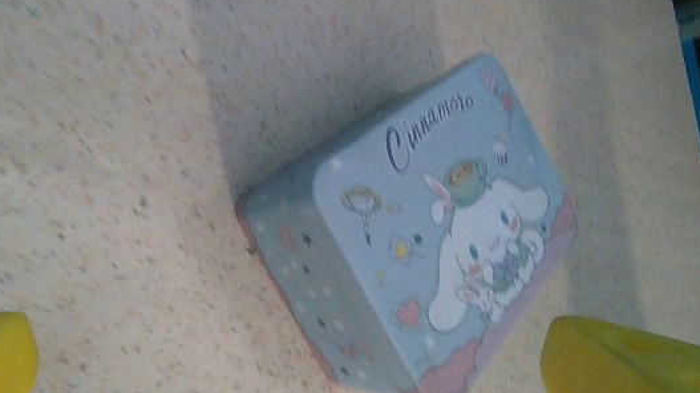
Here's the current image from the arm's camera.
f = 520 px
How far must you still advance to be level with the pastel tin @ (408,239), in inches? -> 5.1
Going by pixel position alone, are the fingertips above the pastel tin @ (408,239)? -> no
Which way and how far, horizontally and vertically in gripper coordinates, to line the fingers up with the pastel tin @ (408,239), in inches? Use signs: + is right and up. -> 2.2, -2.9
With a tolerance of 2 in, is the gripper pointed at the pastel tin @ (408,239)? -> no
